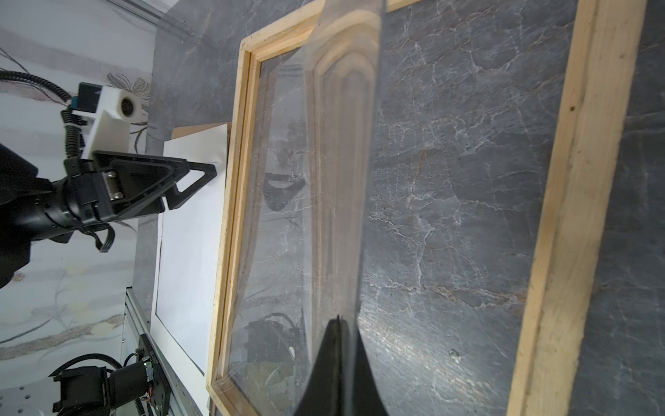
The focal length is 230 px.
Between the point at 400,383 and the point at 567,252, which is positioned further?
the point at 400,383

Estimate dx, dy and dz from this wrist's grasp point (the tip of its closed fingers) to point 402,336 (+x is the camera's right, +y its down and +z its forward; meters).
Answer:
(0.045, 0.042, 0.076)

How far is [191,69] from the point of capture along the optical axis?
1.485ft

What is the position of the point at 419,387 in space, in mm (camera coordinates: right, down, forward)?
(54, 122, 162)

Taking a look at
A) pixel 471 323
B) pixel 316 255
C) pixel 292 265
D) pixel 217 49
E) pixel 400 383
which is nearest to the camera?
pixel 471 323

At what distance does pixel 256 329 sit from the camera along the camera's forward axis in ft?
0.92

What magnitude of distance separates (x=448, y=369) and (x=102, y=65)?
90.3cm

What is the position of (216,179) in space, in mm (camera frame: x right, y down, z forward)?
(-191, -30, 358)

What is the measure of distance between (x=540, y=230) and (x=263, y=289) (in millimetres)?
263

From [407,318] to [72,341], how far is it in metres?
0.95

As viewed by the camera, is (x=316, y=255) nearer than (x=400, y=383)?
No

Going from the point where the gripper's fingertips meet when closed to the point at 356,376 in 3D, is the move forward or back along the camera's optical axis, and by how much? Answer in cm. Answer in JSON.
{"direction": "back", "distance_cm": 3.0}

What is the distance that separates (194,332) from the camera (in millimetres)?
385

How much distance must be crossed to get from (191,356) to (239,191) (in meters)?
0.29

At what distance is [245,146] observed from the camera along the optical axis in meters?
0.31

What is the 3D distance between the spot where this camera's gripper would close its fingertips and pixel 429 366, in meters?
0.10

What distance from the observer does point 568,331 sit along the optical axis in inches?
4.54

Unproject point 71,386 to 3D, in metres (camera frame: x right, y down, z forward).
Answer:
(-0.465, 0.301, 0.406)

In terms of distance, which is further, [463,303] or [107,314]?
[107,314]

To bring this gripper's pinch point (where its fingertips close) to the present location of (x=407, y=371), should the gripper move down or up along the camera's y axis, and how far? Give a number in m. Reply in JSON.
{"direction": "down", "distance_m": 0.064}

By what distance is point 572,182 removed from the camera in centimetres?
11.5

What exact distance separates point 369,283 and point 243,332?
207mm

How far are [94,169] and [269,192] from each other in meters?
0.17

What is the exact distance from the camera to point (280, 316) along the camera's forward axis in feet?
0.84

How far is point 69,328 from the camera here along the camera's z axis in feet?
2.06

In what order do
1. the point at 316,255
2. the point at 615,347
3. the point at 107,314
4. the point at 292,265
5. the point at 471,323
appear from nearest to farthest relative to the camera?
the point at 615,347 → the point at 471,323 → the point at 316,255 → the point at 292,265 → the point at 107,314

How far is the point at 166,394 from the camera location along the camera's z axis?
17.41 inches
